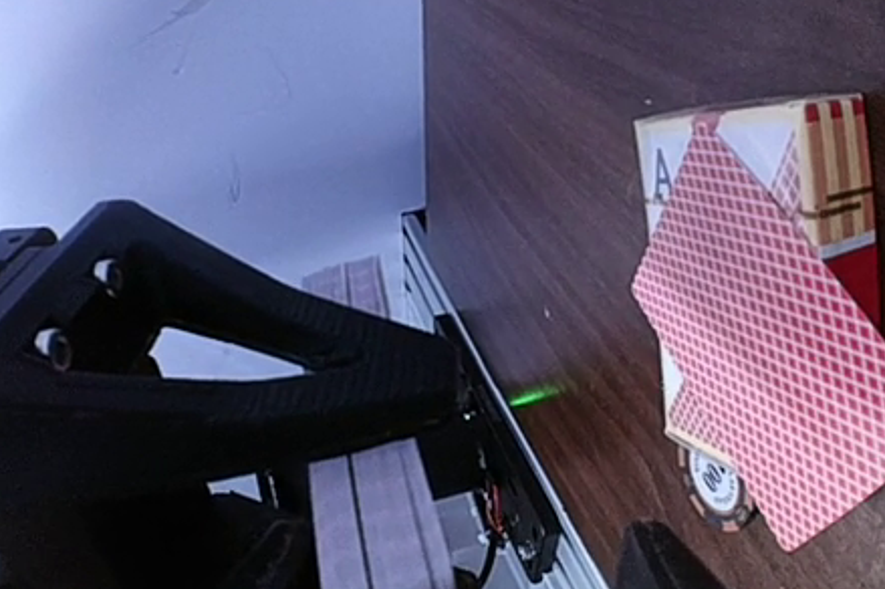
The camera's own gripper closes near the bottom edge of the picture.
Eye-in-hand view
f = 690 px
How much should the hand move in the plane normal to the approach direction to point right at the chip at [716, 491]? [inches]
It's 3.1 in to the right and 3.0 in down in the gripper's frame.
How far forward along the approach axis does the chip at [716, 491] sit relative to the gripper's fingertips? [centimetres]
7.6 cm from the fingertips.
